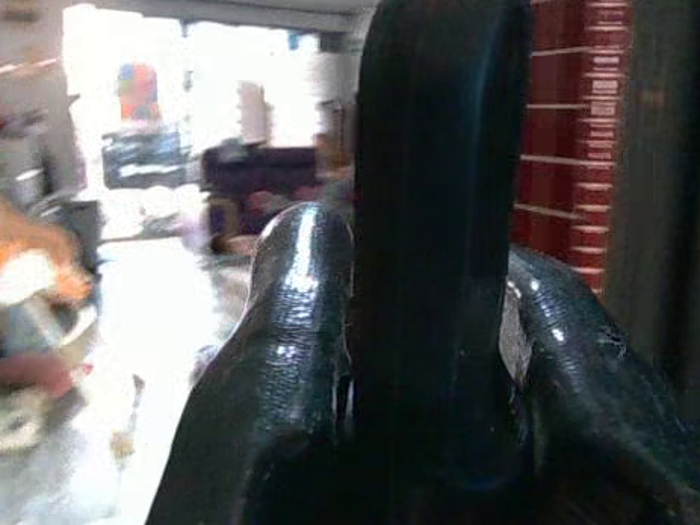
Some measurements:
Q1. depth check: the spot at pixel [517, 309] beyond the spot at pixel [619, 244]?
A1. no

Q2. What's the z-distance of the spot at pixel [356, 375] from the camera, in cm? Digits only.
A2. 6.8

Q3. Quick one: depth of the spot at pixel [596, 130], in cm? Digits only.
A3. 59.1

